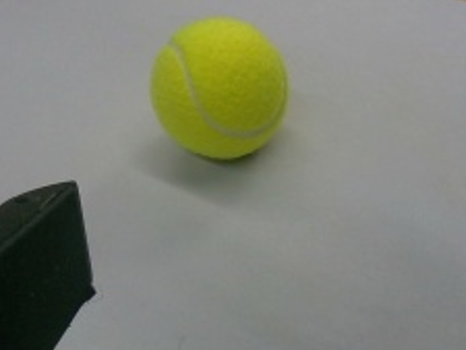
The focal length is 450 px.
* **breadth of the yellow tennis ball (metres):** 0.063
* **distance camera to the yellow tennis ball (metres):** 0.192
